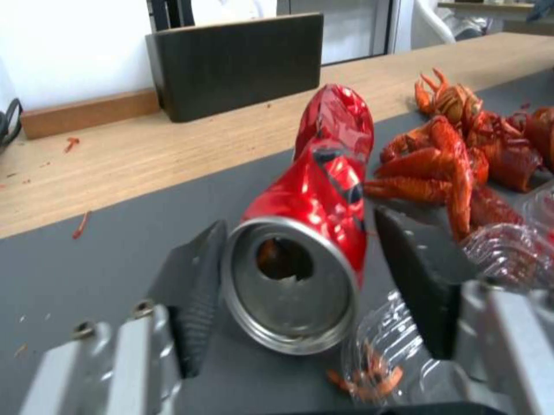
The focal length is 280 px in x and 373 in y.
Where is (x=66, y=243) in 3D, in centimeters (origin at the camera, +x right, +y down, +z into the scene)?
(-14.1, 1.6, 18.4)

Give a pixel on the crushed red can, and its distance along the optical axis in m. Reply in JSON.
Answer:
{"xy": [314, 212], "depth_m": 0.092}

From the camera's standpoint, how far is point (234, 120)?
35.0 cm

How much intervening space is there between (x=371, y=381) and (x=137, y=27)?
0.402 metres

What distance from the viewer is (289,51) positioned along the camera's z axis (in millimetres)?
388

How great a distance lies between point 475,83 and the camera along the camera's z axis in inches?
16.65

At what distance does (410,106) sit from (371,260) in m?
0.249

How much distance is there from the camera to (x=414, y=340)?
118 millimetres

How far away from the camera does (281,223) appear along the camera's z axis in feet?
0.292

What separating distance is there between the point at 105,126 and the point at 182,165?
0.542ft

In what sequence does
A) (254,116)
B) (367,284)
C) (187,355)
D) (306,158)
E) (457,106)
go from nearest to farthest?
1. (187,355)
2. (306,158)
3. (367,284)
4. (457,106)
5. (254,116)

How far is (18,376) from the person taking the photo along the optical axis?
0.120 m

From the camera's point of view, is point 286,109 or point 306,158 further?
point 286,109

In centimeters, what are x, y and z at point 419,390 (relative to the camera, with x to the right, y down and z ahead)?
(5.3, 5.1, 10.5)

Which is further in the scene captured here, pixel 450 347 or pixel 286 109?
pixel 286 109

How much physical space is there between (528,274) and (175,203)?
21.4 cm

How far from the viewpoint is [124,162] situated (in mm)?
272

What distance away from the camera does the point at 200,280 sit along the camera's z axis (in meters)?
0.087
